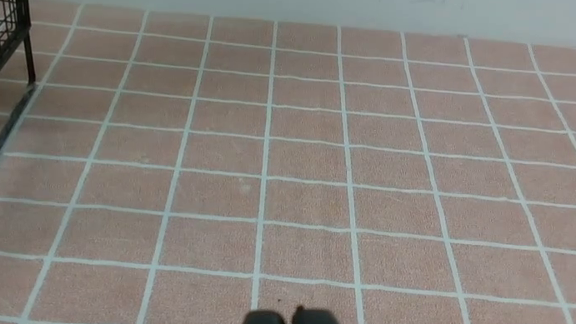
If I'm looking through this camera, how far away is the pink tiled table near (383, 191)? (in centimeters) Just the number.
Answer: 42.4
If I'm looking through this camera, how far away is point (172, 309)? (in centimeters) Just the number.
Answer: 33.7
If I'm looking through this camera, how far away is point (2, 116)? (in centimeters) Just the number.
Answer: 45.5
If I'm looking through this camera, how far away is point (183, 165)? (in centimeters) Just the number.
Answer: 42.9
